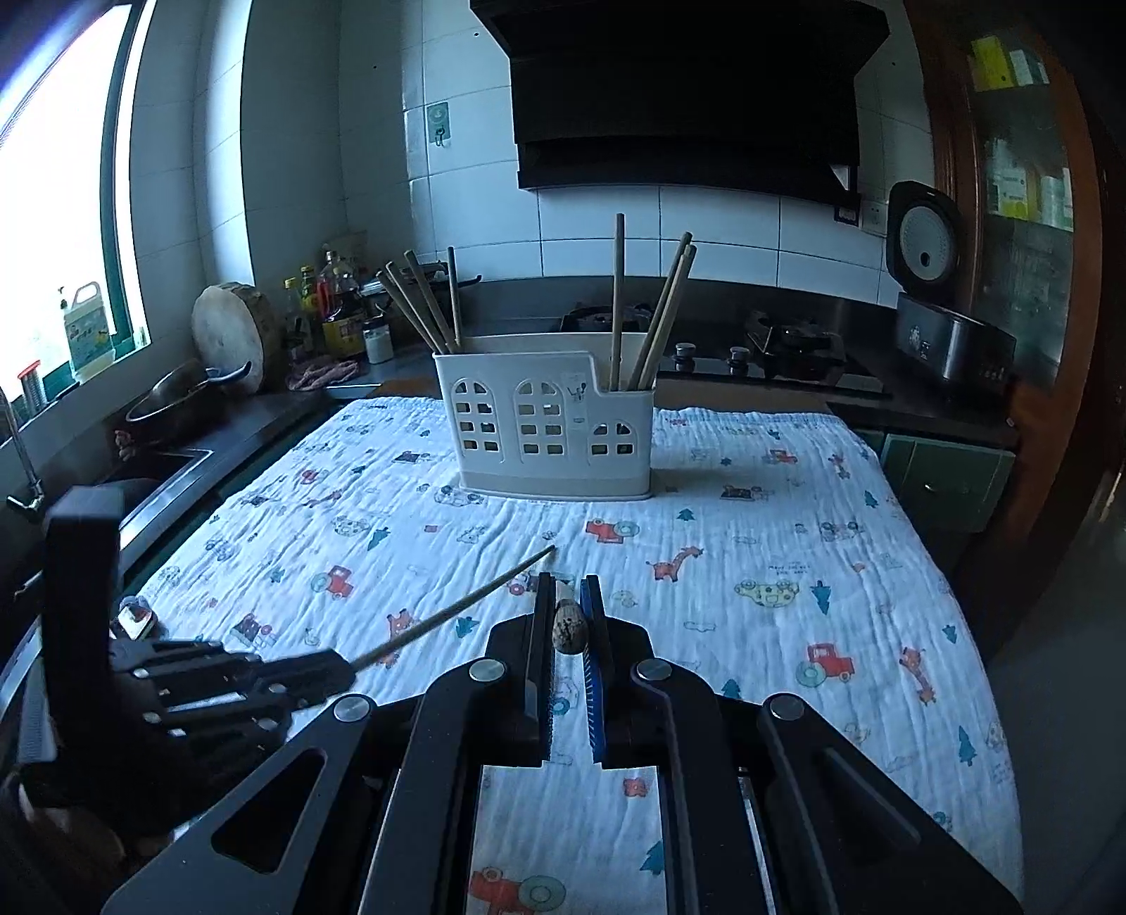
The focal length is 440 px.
I'm about to grab the white utensil holder seen at (537, 424). How wide is it?
[A] 52.0 centimetres [B] 31.1 centimetres [C] 11.1 centimetres [D] 18.6 centimetres
Answer:
[D]
how far away is the white utensil holder seen at (537, 424) from the camera in this shot
[A] 37.4 centimetres [B] 72.1 centimetres
Answer:
[A]
How far off is the wooden chopstick seen at (642, 354) from the white utensil holder seen at (537, 424)?
[A] 10.9 centimetres [B] 16.5 centimetres
Answer:
[A]
